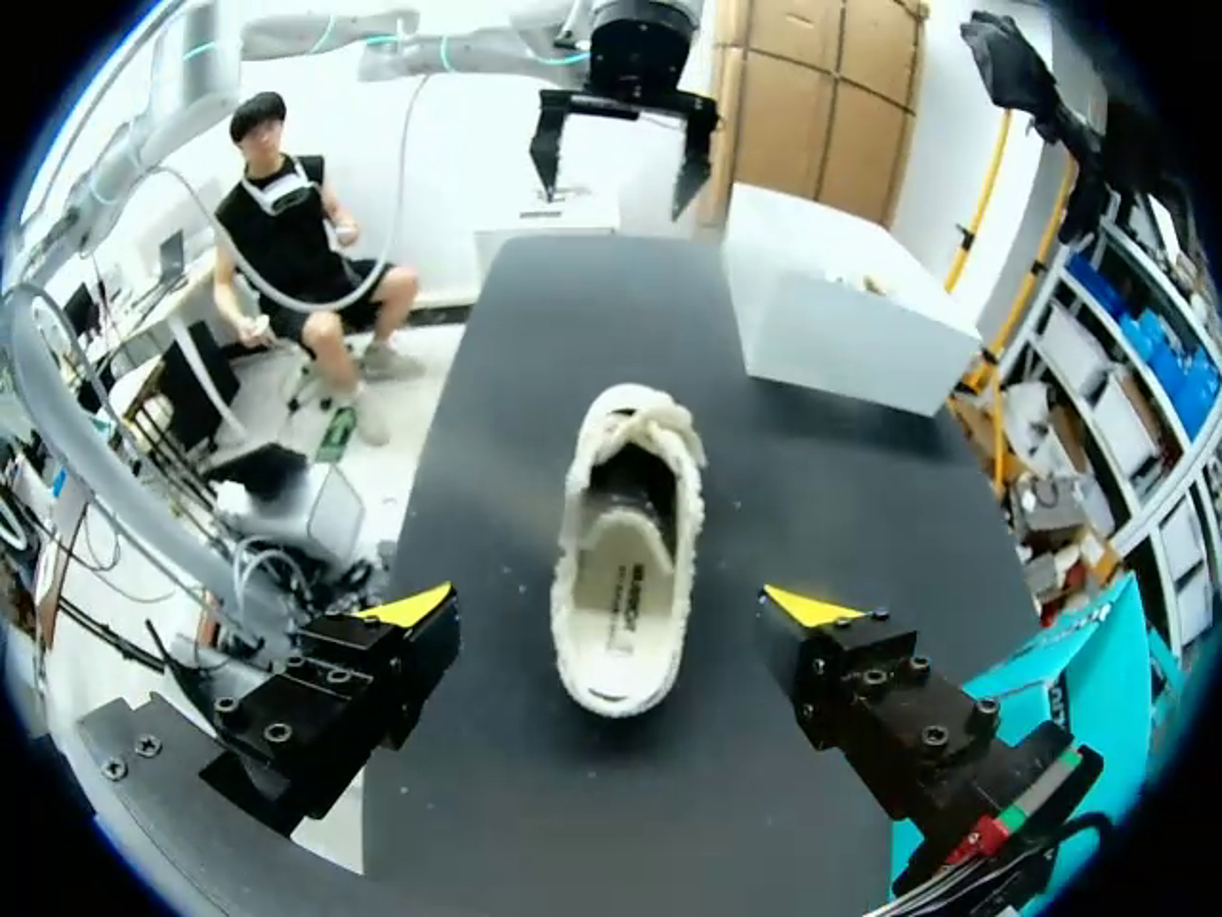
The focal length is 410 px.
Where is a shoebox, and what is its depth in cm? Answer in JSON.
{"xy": [842, 314], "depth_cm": 35.3}
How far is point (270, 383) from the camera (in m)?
1.523
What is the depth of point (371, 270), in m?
1.136
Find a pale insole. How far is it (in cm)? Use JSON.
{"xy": [625, 583], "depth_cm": 26.1}
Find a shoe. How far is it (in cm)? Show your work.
Position in the image: (634, 505)
Edges: (560, 543), (694, 559)
Span in pixels = √((694 − 560)² + (559 − 543)²) = 135 px
Real span ≈ 7.6 cm
Distance = focal length × real span / span in pixels = 410 × 7.6 / 135 = 23.1 cm
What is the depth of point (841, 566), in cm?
29.7
